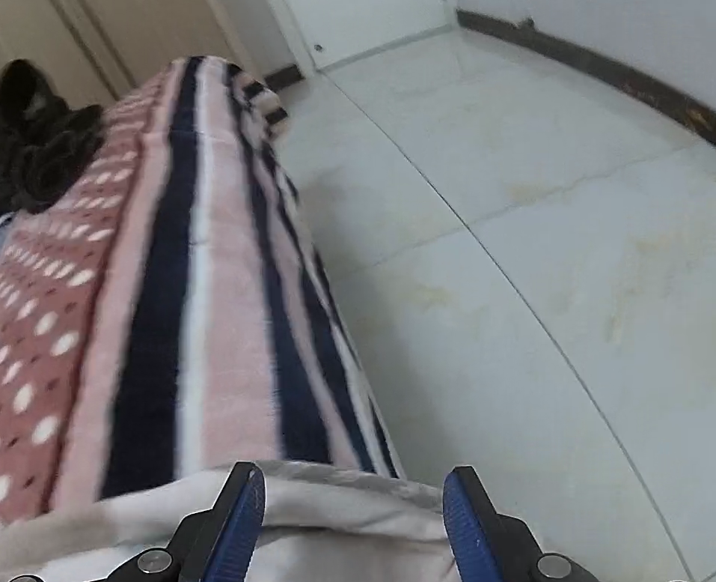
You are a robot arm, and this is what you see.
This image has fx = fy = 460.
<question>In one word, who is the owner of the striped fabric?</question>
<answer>Unknown</answer>
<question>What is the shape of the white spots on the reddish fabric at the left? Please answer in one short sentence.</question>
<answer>The white spots are rounded ovals.</answer>
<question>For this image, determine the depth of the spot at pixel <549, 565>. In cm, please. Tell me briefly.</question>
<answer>Roughly 6.7 cm.</answer>
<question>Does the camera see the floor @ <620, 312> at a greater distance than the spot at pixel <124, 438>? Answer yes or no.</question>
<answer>Yes</answer>
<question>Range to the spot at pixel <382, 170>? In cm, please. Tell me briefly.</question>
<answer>The spot at pixel <382, 170> sits about 126.1 cm away.</answer>
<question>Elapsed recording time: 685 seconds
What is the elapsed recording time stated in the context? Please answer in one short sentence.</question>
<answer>The elapsed recording time is 685 seconds.</answer>
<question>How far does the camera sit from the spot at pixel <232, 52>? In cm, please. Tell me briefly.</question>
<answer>Somewhere near 149.1 cm.</answer>
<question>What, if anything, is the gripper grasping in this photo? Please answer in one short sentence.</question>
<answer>The gripper's fingers are apart and do not appear to be grasping anything, although pale fabric lies between them.</answer>
